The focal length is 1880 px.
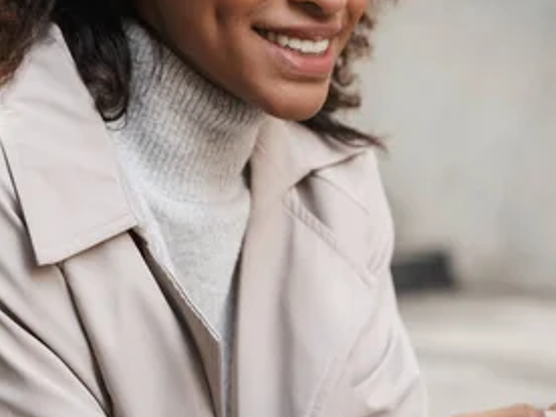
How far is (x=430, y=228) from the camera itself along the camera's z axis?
7.63 m

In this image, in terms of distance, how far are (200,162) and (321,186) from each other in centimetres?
17

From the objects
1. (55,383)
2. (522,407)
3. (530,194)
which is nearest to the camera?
(522,407)

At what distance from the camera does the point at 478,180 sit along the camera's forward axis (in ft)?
24.5

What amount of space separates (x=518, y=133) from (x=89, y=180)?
5.61 metres

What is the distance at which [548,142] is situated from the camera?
283 inches

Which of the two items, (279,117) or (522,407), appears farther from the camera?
(279,117)

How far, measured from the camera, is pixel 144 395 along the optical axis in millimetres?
1815

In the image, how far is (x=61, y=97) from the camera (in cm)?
183

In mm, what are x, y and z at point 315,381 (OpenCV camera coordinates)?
(38, 178, 1927)

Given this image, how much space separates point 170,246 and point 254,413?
20 centimetres

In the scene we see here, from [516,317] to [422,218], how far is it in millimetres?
1090

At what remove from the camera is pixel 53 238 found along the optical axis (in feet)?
5.74

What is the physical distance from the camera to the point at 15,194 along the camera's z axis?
177 centimetres

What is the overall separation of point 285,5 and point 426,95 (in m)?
5.84

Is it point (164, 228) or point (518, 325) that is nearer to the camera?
point (164, 228)

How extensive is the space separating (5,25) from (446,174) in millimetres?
5748

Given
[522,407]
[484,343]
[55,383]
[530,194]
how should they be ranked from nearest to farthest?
[522,407] → [55,383] → [484,343] → [530,194]

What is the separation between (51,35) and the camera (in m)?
1.88

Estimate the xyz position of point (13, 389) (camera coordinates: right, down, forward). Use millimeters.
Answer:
(-241, 165, 1705)

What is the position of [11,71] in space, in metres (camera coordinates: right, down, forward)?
(-0.26, -0.14, 1.86)

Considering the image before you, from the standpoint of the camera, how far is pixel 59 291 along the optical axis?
177 cm
